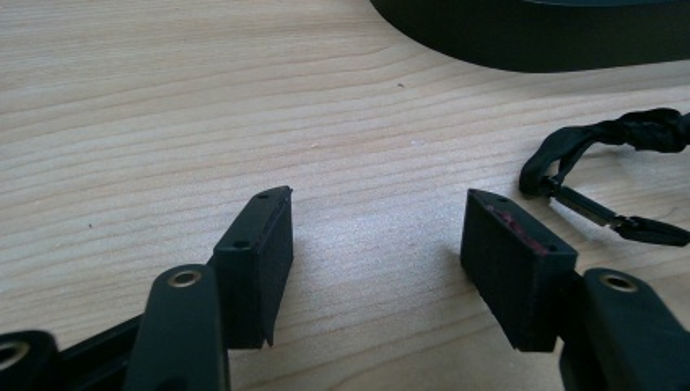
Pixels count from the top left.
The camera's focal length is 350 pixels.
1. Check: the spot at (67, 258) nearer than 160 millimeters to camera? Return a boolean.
true
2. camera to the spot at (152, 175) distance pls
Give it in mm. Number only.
122
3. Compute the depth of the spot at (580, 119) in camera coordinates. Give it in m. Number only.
0.138
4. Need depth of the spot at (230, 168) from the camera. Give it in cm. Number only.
12.4
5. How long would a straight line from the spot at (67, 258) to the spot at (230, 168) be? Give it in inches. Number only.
2.2
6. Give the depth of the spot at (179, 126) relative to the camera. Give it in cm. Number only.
13.4
